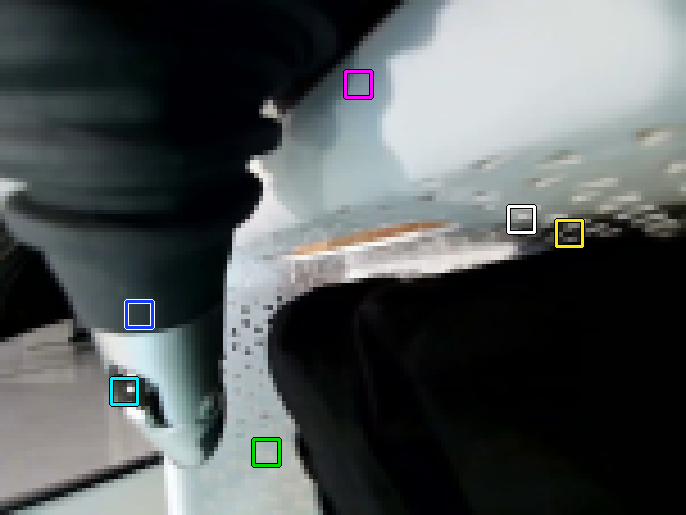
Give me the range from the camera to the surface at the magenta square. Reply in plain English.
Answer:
About 62 millimetres from the camera.
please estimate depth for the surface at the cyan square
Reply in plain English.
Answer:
Close to 72 millimetres.
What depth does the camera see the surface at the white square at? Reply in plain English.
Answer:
It's roughly 102 millimetres from the lens.
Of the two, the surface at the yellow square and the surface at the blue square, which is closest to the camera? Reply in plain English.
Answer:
Looks like the surface at the blue square.
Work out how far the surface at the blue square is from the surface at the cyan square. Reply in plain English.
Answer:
Just about 21 millimetres.
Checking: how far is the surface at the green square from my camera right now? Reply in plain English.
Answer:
About 231 millimetres.
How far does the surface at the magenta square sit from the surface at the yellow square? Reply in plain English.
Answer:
About 87 millimetres, straight-line.
